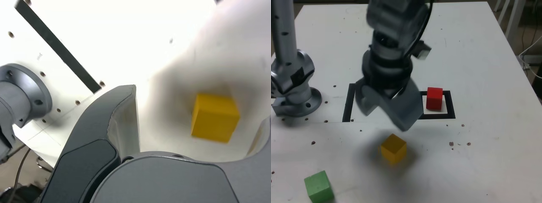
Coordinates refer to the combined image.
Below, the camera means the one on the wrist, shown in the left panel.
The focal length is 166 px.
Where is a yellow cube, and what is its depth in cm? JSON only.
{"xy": [214, 117], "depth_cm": 17.0}
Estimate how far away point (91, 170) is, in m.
0.063
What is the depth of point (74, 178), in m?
0.061
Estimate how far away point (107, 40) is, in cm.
20.0
